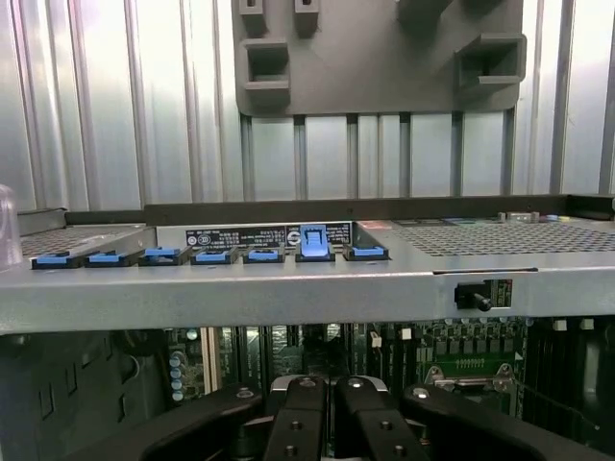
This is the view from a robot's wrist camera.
**Question:** Camera-to-pixel (x=36, y=409) range? Report lengths in centimetres.
**Answer:** 15.6

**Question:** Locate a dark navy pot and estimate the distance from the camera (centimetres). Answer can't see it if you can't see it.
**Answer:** can't see it

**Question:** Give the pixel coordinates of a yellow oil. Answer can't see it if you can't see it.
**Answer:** can't see it

**Question:** Which one is closer up, pixel (x=412, y=183) or pixel (x=519, y=284)?
**Answer:** pixel (x=519, y=284)

**Question:** Give a pixel on any case wall, and its distance along the optical axis in centimetres. Answer can't see it if you can't see it.
**Answer:** (x=289, y=288), 12.5 cm

